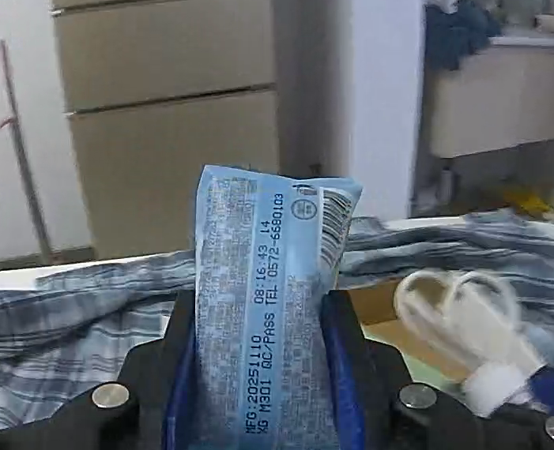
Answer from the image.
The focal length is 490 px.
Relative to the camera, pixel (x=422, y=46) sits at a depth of 139 centimeters.
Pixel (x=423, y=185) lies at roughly 207 centimeters from the camera.
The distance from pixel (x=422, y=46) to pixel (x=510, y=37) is 33 centimeters.
